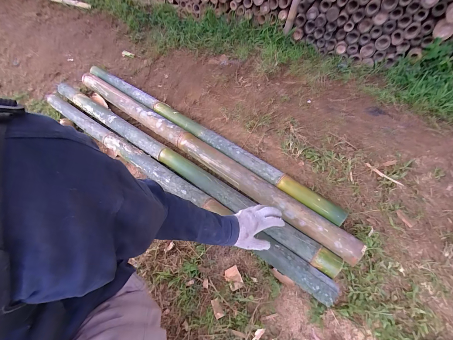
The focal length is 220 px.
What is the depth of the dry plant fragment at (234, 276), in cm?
65.3
